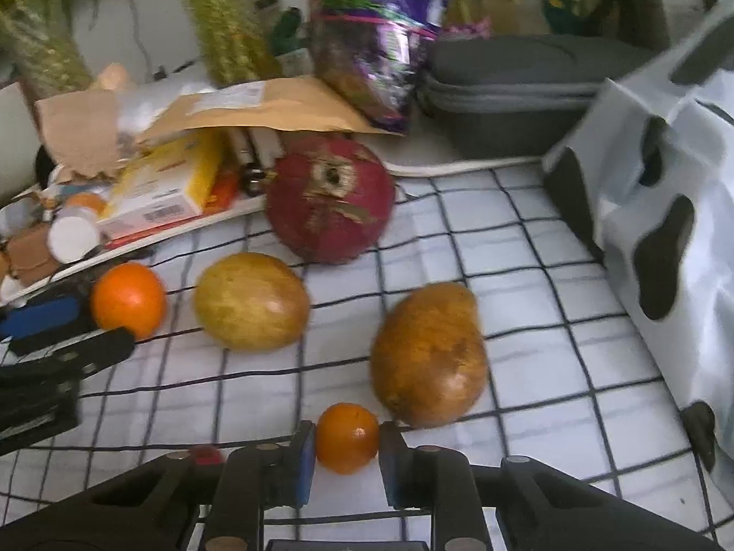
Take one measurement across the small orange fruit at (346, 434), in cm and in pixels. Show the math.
Physical span ≈ 2.6 cm
Edge pixels: (346, 403), (346, 475)
Apparent span = 475 − 403 = 72 px
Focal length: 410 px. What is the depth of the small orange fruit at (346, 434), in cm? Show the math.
Depth = focal length × physical span ÷ apparent span = 410 × 2.6 ÷ 72 = 14.8 cm
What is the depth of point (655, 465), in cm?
13.3
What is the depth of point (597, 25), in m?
0.261
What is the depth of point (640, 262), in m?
0.158
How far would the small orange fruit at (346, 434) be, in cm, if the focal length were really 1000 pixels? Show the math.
Depth = focal length × physical span ÷ apparent span = 1000 × 2.6 ÷ 72 = 36.1 cm
